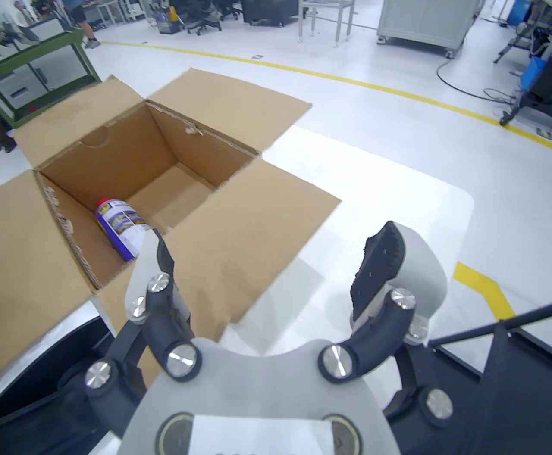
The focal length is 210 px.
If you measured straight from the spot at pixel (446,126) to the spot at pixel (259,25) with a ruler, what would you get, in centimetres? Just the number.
361.0

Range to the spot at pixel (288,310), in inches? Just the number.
12.4

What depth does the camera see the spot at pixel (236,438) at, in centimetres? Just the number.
4.1

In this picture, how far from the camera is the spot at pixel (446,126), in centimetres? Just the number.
148.1

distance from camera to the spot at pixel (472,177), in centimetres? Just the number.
119.4

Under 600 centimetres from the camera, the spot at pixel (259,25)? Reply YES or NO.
YES

